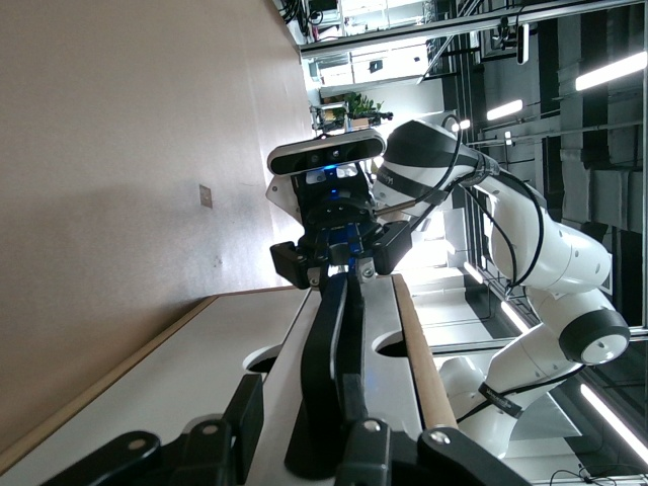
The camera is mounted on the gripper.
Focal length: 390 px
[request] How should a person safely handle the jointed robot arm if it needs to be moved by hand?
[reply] Make sure it is stopped and safe to touch first, and keep fingers away from its joints and gripper.
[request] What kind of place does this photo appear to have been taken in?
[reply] It appears to be a large indoor workspace with bright strip lights and an exposed ceiling.
[request] The spot at pixel column 329, row 207 is it farther from camera than the spot located at column 330, row 344?
[reply] Yep
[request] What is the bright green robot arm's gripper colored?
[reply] The robot arm is not bright green but mostly white with grey parts, and its gripper is mostly black.
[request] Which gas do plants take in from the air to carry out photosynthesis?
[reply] Plants take in carbon dioxide for photosynthesis.
